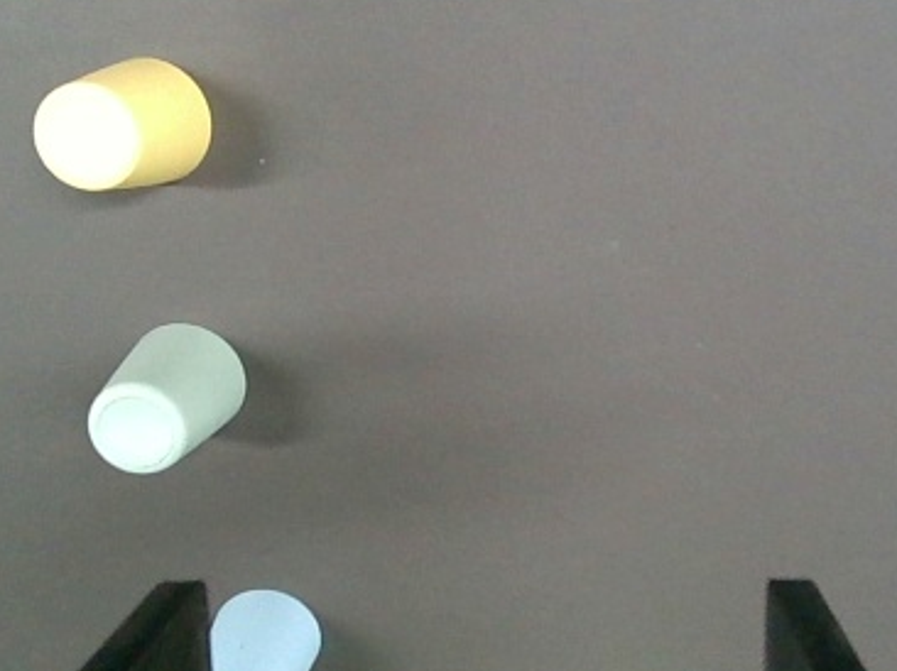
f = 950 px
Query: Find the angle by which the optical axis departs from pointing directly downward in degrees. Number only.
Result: 19
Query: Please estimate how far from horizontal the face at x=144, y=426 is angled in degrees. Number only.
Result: 6
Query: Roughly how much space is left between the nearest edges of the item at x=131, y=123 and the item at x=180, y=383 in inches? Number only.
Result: 4
